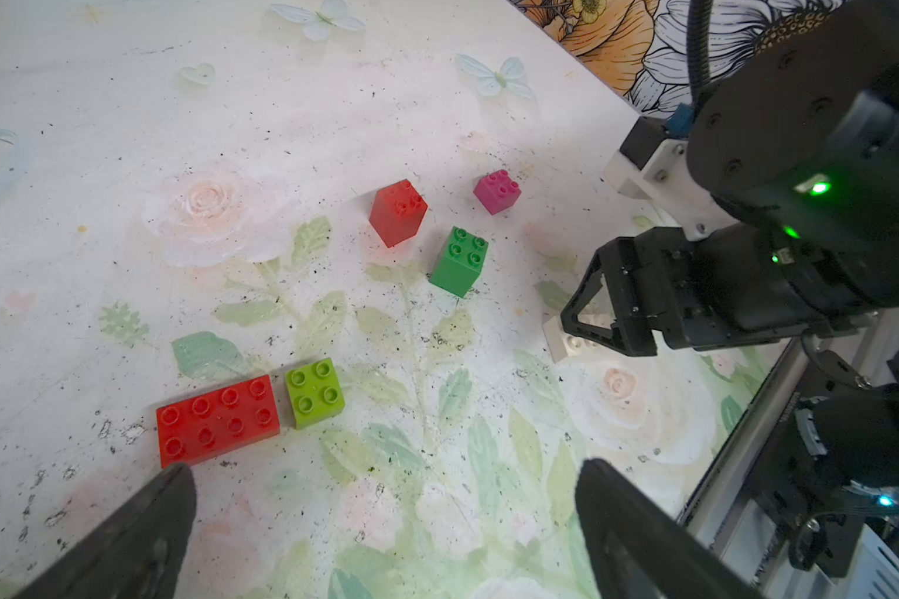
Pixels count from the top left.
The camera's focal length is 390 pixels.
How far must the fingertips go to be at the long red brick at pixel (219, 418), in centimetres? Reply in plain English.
Right now, the long red brick at pixel (219, 418) is 16.6 cm from the gripper tips.

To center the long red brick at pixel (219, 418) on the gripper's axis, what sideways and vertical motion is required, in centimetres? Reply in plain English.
Aligning the claw with the long red brick at pixel (219, 418) in the gripper frame takes 9.8 cm left and 8.8 cm down.

